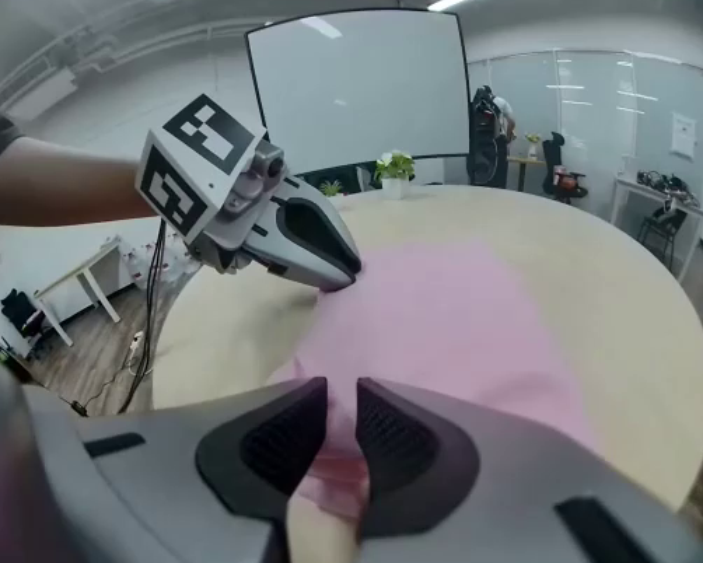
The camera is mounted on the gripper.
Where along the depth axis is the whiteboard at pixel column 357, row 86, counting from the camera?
85.8 centimeters
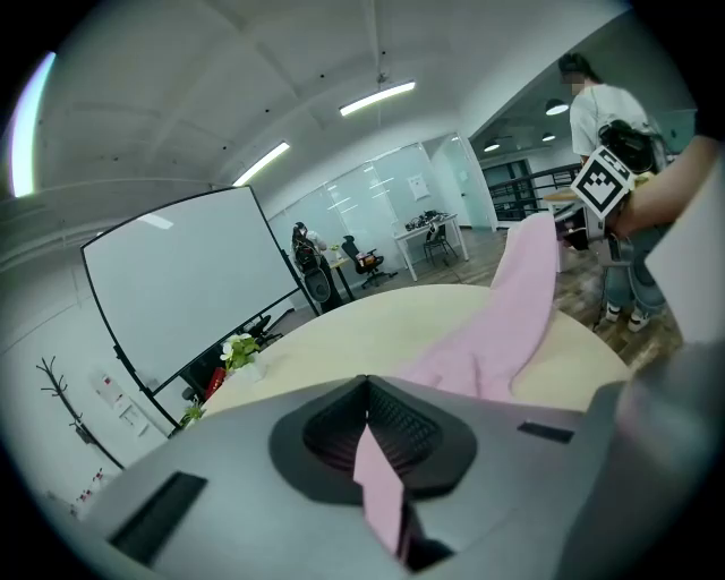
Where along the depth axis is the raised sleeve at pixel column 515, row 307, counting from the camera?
26.2 centimeters
